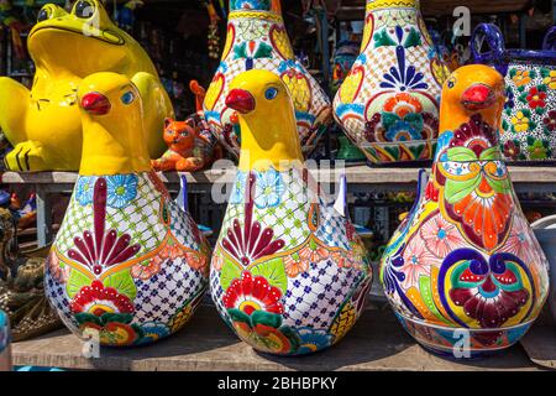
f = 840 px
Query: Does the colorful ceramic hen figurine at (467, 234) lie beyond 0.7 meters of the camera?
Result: Yes.
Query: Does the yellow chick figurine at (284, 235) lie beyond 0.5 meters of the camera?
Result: Yes.
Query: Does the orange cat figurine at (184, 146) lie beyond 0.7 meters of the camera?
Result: Yes.
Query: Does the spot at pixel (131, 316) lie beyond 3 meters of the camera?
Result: No.
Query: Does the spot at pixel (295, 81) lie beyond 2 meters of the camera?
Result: No.
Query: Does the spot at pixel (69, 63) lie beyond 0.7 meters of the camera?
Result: Yes.
